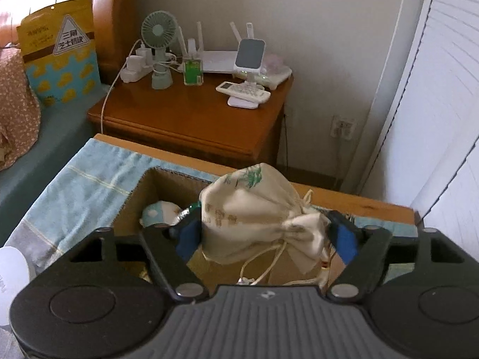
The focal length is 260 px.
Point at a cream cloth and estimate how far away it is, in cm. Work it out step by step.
Position in the image: (252, 210)
Opposite edges: (201, 209), (327, 223)
Size in pixels = √((327 − 201)² + (223 − 209)²) = 127 px
True size ≈ 5.8 cm
Distance from the camera = focal length × true size ÷ size in pixels = 260 × 5.8 ÷ 127 = 11.9 cm
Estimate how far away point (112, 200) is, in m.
0.320
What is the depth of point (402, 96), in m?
0.686
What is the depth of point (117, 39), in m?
0.650
